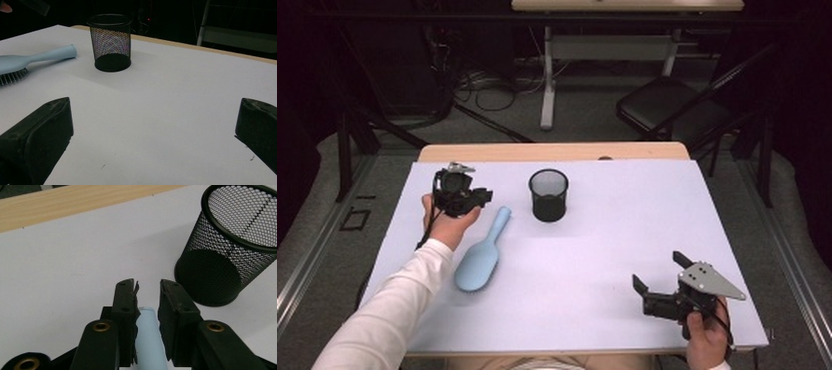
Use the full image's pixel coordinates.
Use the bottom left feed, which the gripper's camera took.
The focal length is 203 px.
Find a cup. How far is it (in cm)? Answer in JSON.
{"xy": [235, 255], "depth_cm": 16.3}
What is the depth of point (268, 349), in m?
0.215
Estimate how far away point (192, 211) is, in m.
0.311
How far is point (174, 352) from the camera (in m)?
0.086
